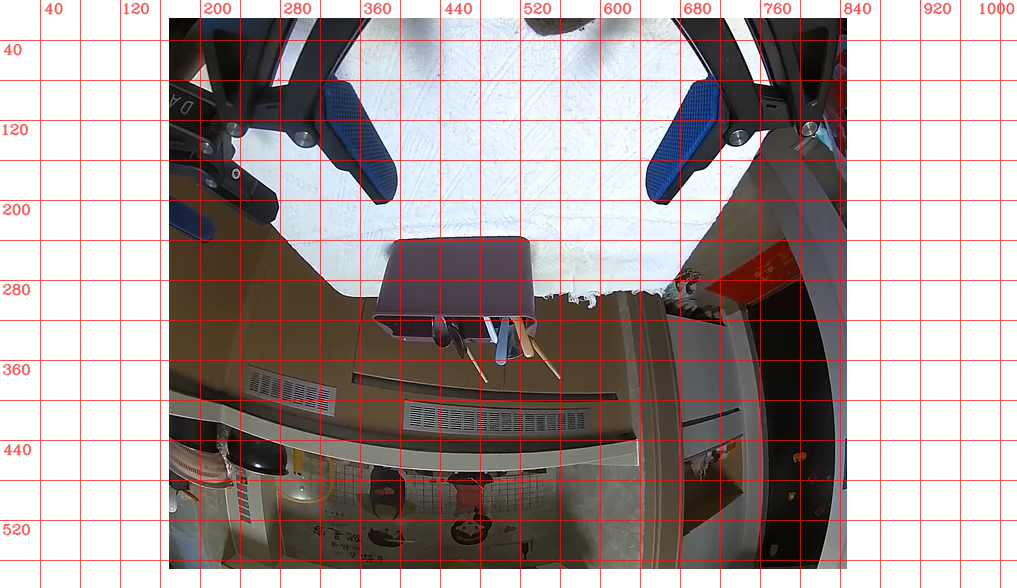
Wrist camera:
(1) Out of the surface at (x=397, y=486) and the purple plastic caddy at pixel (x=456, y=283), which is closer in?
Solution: purple plastic caddy at pixel (x=456, y=283)
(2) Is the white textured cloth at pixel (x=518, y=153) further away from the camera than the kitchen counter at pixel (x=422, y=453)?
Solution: no
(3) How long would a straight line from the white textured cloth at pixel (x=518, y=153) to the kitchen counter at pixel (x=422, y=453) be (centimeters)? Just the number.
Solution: 73.0
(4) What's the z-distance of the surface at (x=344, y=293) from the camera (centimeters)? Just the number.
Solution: 49.9
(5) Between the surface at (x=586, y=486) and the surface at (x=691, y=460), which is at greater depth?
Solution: surface at (x=691, y=460)
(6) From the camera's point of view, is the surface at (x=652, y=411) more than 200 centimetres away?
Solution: no
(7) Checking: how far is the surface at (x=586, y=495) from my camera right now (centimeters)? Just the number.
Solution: 108.2
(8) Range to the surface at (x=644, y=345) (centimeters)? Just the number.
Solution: 100.5
